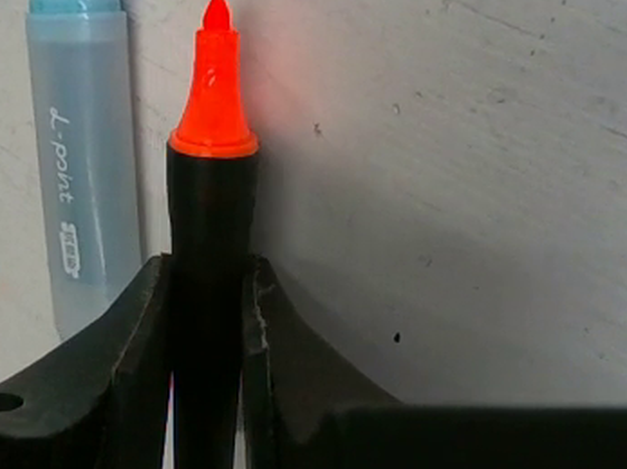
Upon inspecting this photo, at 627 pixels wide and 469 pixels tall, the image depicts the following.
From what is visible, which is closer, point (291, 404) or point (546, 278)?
point (291, 404)

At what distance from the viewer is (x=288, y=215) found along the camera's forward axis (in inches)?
5.70

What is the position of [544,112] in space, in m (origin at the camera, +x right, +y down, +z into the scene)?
(0.038, -0.020, 0.120)

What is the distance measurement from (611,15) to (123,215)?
10.1cm

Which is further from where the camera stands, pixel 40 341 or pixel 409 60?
pixel 40 341

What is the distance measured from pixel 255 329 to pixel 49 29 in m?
0.081

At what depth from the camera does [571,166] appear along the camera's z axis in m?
0.120

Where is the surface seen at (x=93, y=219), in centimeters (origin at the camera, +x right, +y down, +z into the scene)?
(-4.8, -0.3, 14.9)

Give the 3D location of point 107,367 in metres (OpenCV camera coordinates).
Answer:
(-0.026, 0.017, 0.088)

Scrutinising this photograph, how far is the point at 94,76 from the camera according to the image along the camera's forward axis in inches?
5.54

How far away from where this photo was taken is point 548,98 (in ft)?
0.389

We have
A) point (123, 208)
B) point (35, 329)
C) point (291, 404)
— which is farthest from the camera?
point (35, 329)

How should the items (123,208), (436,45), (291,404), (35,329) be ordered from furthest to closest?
(35,329)
(123,208)
(436,45)
(291,404)

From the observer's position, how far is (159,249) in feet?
0.525

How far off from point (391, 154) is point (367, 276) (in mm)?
25

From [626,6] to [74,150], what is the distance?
0.345 ft

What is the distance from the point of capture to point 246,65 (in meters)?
0.139

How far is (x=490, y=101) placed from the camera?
12.2 cm

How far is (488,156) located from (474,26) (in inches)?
0.87

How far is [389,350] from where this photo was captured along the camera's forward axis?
0.472ft

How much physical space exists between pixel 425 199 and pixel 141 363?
0.208 feet

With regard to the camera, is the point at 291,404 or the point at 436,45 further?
the point at 436,45

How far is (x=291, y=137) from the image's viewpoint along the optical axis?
140 mm
